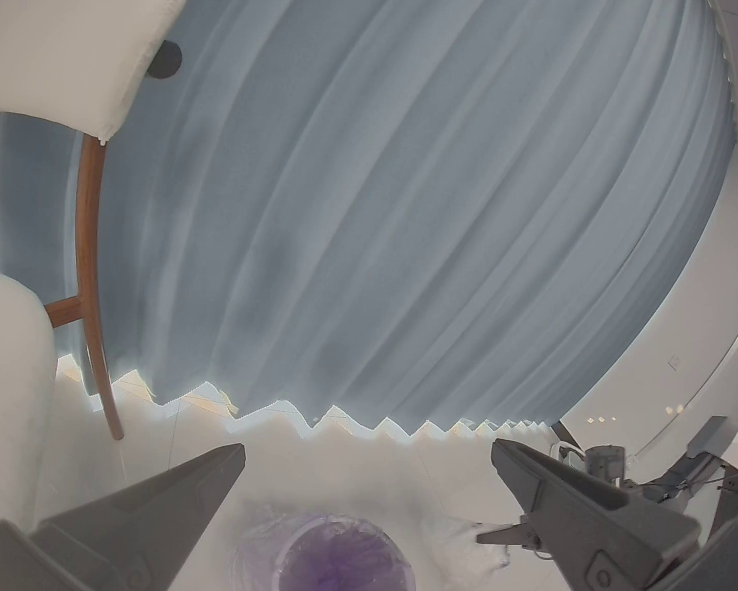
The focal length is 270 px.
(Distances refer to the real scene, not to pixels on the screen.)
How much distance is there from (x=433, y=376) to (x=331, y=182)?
0.654 meters

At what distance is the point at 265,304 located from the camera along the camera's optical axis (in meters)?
0.500

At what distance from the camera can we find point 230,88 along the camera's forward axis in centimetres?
27.5

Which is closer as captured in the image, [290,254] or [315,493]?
[290,254]

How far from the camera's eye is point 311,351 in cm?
66.7

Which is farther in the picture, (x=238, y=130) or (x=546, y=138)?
(x=546, y=138)

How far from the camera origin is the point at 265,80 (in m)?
0.296

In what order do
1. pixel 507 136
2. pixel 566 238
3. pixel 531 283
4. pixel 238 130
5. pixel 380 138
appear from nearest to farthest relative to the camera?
1. pixel 238 130
2. pixel 380 138
3. pixel 507 136
4. pixel 566 238
5. pixel 531 283

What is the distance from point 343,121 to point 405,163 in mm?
132

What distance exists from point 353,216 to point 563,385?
1442 millimetres

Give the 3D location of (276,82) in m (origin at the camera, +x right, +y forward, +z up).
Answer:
(-0.128, 0.310, 0.305)

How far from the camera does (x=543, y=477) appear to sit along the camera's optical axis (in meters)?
0.057

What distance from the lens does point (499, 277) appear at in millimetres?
614

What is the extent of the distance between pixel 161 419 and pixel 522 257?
0.999 m

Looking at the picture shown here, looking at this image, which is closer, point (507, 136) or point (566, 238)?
point (507, 136)

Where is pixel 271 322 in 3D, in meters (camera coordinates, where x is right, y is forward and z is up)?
(-0.190, 0.496, -0.052)

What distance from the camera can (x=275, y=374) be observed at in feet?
1.983

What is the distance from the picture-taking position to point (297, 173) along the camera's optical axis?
1.411 ft

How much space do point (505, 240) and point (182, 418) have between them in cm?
90.8

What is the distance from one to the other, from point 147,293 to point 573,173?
3.152ft

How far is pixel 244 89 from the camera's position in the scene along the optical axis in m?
0.281

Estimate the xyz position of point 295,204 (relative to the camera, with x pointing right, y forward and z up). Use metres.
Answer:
(-0.127, 0.447, 0.160)

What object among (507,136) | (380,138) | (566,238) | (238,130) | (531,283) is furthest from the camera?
(531,283)
